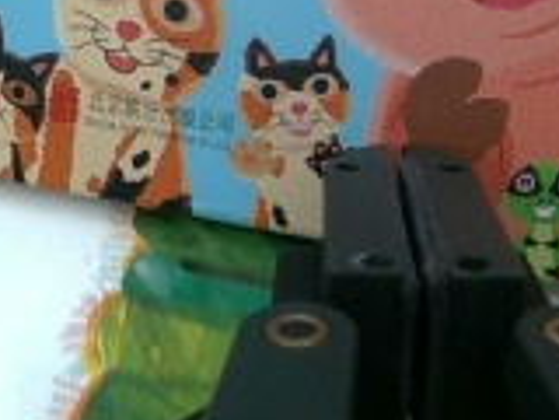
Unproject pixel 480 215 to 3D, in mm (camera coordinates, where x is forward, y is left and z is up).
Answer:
(80, -21, -1)

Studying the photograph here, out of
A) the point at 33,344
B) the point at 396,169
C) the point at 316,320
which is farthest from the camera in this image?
the point at 33,344

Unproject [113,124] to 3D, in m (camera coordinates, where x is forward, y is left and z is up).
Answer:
(0.103, 0.022, 0.012)

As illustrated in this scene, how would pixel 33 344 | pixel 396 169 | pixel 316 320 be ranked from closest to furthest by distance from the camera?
1. pixel 316 320
2. pixel 396 169
3. pixel 33 344

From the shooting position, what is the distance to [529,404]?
63 millimetres

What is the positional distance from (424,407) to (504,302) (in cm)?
1.5

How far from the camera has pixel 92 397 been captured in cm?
10.2

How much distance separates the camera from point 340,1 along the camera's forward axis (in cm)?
9.7

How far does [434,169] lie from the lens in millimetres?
90

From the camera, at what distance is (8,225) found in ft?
0.42

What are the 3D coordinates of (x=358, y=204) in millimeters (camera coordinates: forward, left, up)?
(84, -9, 1)

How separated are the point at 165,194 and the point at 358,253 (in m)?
0.04

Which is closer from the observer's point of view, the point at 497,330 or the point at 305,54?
the point at 497,330

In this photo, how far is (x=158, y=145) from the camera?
10.3 centimetres

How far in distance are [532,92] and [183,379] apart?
59 millimetres

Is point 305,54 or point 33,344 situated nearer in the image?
point 305,54

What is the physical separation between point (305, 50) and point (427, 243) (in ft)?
0.11

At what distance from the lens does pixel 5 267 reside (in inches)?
5.10

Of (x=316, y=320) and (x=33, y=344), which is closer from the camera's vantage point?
(x=316, y=320)

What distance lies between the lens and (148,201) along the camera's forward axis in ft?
0.35

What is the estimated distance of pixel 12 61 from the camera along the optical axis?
4.15 inches
